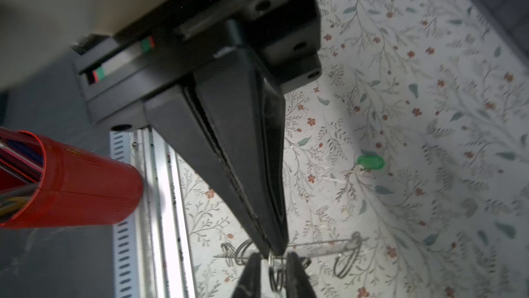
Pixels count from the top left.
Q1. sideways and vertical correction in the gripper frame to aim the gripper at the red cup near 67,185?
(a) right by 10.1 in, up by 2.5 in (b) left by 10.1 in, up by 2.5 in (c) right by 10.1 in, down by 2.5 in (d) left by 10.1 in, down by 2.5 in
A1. (d)

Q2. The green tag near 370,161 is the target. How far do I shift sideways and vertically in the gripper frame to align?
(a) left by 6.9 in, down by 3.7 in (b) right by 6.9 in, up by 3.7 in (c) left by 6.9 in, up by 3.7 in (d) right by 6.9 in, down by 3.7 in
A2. (d)

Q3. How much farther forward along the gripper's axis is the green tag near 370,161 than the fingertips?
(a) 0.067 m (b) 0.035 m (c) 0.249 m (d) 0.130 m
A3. (c)

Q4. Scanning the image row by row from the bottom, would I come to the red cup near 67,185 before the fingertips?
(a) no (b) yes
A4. (a)

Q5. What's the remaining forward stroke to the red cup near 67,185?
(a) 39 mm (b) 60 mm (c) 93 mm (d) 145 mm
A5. (d)

